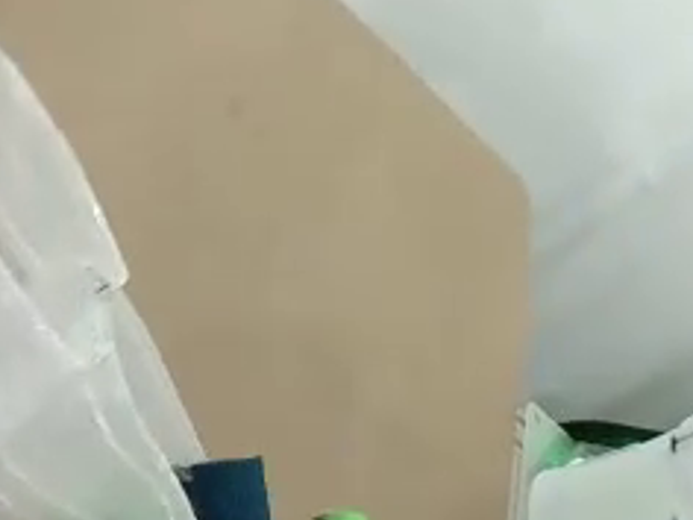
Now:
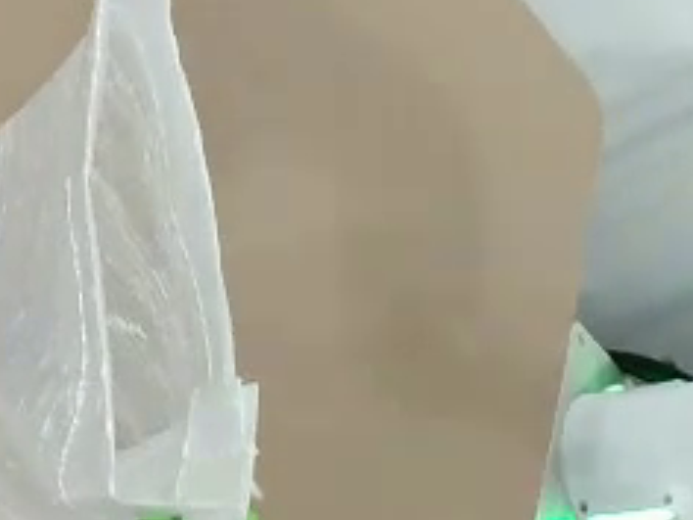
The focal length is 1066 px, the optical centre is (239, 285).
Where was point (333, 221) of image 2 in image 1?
[275, 304]
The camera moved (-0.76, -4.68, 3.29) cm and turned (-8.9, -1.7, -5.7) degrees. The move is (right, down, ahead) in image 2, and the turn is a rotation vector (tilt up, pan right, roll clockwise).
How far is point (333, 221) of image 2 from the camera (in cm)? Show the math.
In image 1: (275, 304)
Lens distortion: small
Without the rotation = (275, 304) rotated by (8.9, 1.7, 5.7) degrees = (313, 143)
Shift in y = 143 − 221 = -78 px
Pixels from centre = 143 − 285 = -142 px
Depth = (focal length × move down − pixels from centre × move ahead) ÷ shift = (1066 × (-4.68) − (-142) × 3.29) ÷ (-78) = (-4988.88 − (-467.18)) ÷ (-78) = -4521.7 ÷ (-78) = 58.0 cm
